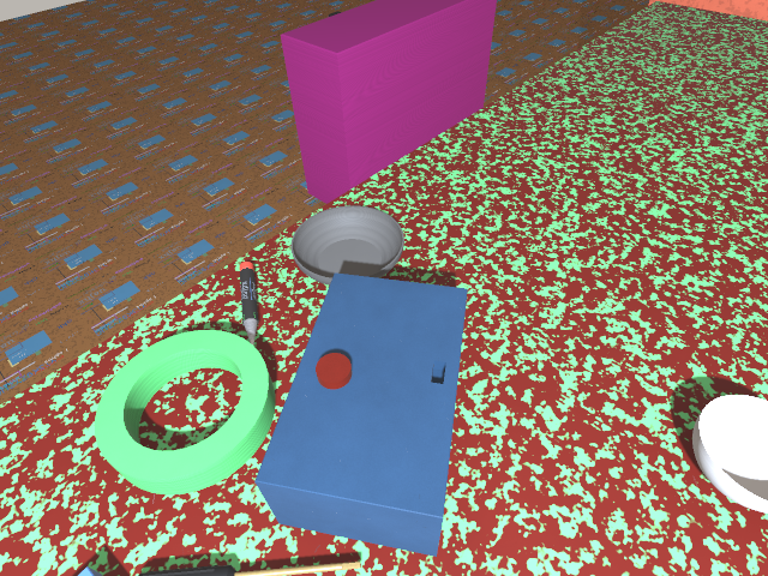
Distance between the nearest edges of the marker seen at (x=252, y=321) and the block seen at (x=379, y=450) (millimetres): 61
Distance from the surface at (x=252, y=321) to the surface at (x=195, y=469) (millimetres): 125
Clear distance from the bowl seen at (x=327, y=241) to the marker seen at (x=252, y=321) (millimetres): 39
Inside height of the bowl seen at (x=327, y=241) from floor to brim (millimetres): 23
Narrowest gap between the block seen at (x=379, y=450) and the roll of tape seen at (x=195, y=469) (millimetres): 27
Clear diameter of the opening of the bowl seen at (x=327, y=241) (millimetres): 95
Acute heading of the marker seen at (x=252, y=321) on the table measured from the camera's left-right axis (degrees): 76
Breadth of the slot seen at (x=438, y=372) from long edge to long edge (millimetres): 7
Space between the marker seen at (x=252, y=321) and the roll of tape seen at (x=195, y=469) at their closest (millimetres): 5
